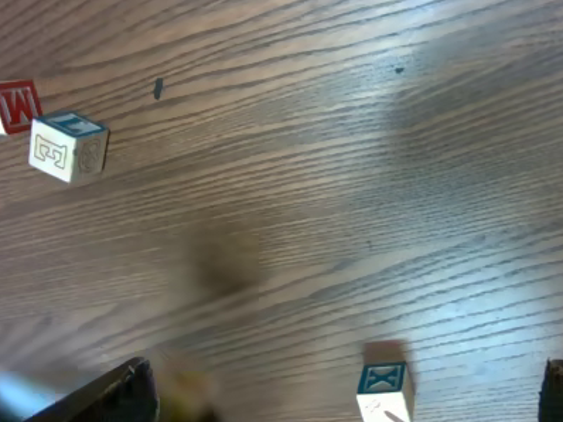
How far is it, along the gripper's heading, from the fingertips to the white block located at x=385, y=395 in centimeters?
14.0
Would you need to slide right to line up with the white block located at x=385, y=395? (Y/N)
Y.
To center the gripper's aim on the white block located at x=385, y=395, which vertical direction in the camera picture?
down
